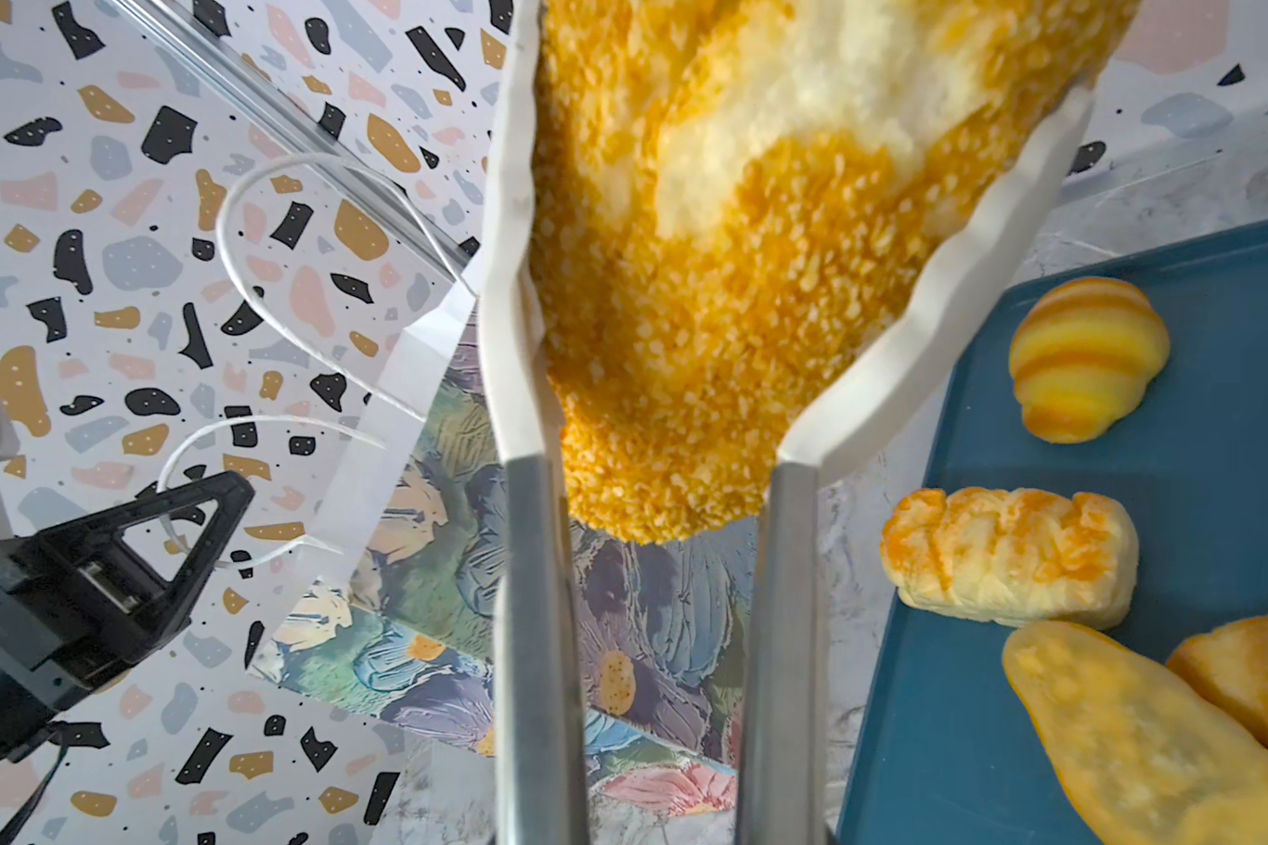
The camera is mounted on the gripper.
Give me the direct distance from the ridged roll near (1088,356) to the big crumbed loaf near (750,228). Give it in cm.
29.6
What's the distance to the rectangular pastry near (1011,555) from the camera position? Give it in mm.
282
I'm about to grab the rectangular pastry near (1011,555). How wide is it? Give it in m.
0.060
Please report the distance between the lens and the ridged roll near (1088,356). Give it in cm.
31.2
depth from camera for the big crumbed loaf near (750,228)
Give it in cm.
9.4
